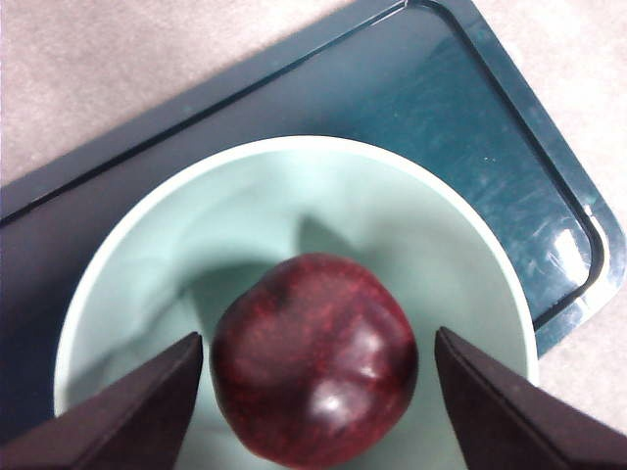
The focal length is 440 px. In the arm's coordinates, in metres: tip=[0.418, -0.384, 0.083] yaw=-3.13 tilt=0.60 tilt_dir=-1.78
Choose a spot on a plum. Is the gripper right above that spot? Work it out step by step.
Plum: pixel (313, 358)
Spot straight below the gripper: (324, 342)
Offset right in the picture ≈ -0.005 m
Offset up in the picture ≈ -0.003 m
Picture right, in the arm's axes = (cos(yaw), sin(yaw)) = (cos(-3.13), sin(-3.13)) = (-1.000, -0.012)
Picture up, in the arm's axes = (-sin(yaw), cos(yaw)) = (0.012, -1.000)
Move = offset right × picture right + offset up × picture up = -0.005 × (-1.000, -0.012) + (-0.003) × (0.012, -1.000) = (0.005, 0.003) m
New position = tip + move = (0.418, -0.384) + (0.005, 0.003) = (0.423, -0.381) m
Length of the move = √(0.005² + 0.003²) = 0.006 m
Lined up (within 0.02 m)? 0.006 < 0.02, so yes
